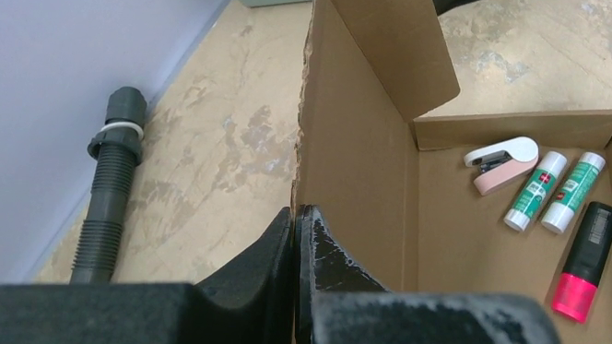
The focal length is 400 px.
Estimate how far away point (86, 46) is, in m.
0.53
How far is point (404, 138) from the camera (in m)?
0.37
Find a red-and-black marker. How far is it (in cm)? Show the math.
Pixel: (585, 272)
Opposite edges: (566, 316), (605, 205)
Size in pixels = √((605 - 566)² + (316 - 205)²) = 118 px
Real size ≈ 10.2 cm
Depth = focal length × real size / size in pixels = 400 × 10.2 / 118 = 34.6 cm
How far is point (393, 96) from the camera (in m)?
0.33
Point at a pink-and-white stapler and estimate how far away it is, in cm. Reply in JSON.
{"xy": [502, 166], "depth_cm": 38.1}
